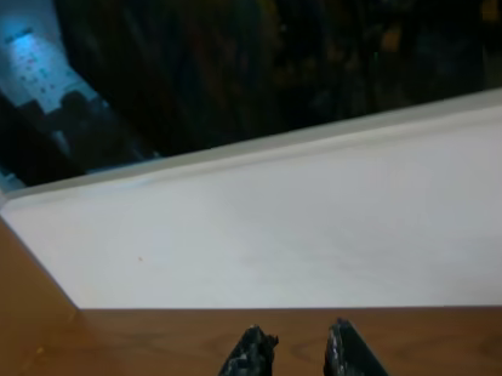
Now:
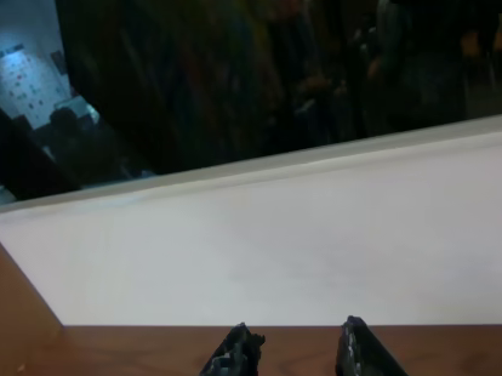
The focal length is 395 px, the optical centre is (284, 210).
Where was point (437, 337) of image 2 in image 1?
[453, 318]
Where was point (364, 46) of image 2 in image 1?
[377, 17]
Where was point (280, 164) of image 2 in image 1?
[290, 143]
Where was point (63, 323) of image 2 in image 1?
[79, 306]
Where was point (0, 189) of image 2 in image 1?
[11, 176]
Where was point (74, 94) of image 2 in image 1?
[78, 75]
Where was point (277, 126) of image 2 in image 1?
[285, 104]
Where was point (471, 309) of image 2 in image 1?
[488, 290]
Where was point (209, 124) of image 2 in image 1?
[215, 103]
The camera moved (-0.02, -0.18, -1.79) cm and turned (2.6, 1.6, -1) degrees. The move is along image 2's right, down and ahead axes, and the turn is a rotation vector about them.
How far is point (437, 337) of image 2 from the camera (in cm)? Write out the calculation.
Same point in image 1: (453, 318)
Lens distortion: small
Without the rotation = (453, 318) rotated by (-2.6, -1.6, 1) degrees = (440, 339)
Disparity in x = 440 - 437 = 3 px, too small to triangulate
Depth: about 72.9 cm
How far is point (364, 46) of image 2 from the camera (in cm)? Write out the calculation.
Same point in image 1: (377, 17)
Lens distortion: small
Without the rotation = (377, 17) rotated by (-2.6, -1.6, 1) degrees = (367, 41)
Disparity in y = 41 - 46 = -5 px, too small to triangulate
Depth: about 60.5 cm
